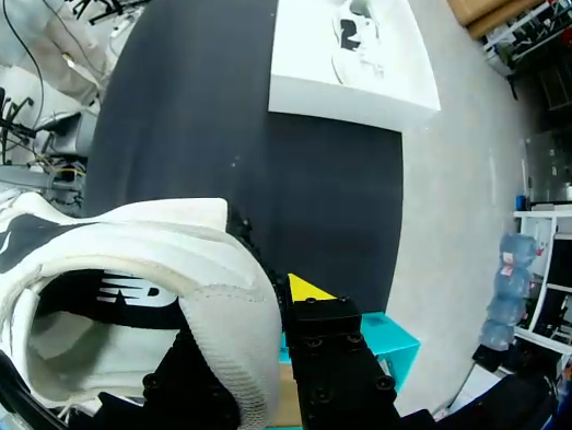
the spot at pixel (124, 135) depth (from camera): 0.38 metres
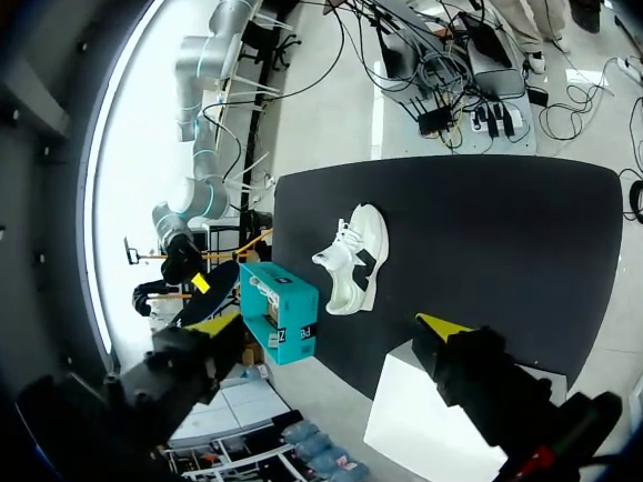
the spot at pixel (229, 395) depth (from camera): 2.65 metres
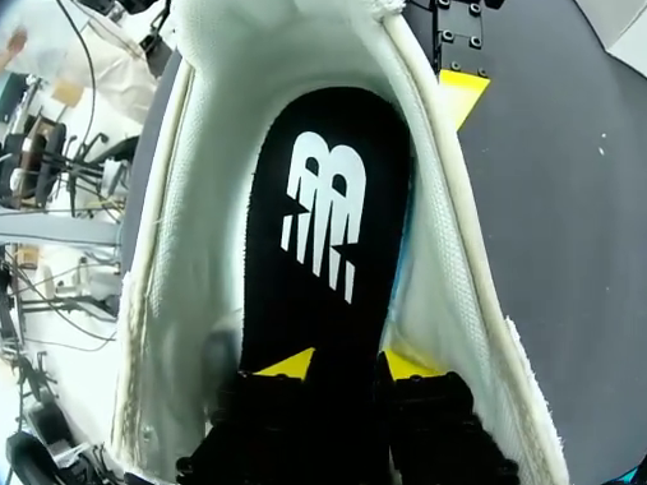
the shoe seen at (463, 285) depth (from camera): 0.06 metres
